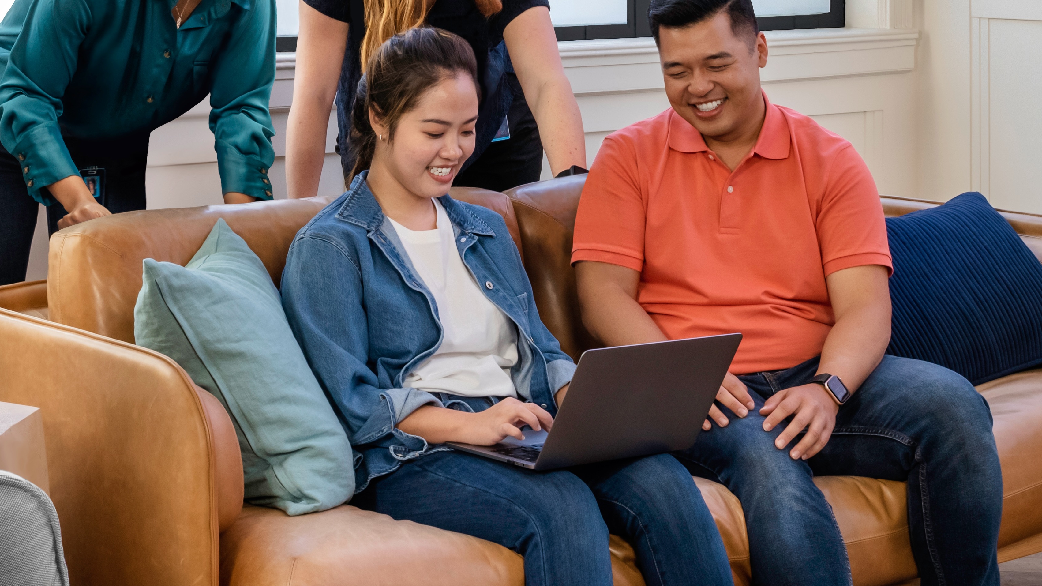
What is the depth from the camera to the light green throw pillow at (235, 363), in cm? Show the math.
Edge pixels: (150, 258), (295, 515)
Actual span across the line of sight: about 36.4 cm
Span in the image = sqrt((295 - 150)^2 + (515 - 258)^2) = 295 px
Focal length: about 3130 px
Depth = focal length * actual span / span in the image = 3130 * 36.4 / 295 = 386.2 cm
